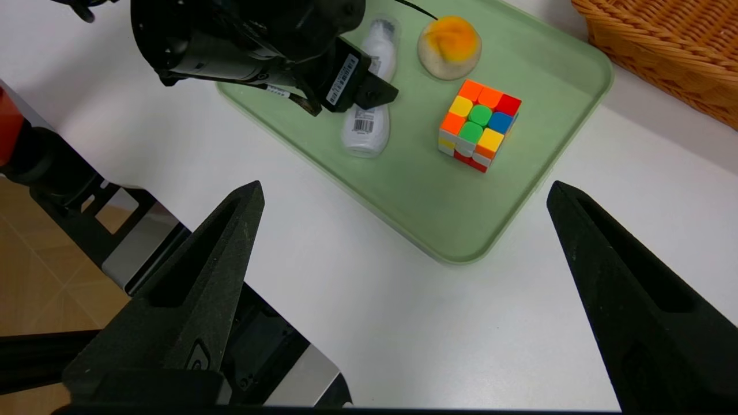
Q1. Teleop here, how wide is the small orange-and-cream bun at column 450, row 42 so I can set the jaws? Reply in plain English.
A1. A gripper closing on the small orange-and-cream bun at column 450, row 42 needs an opening of about 2.5 inches.

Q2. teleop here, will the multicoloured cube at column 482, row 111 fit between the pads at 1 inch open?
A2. no

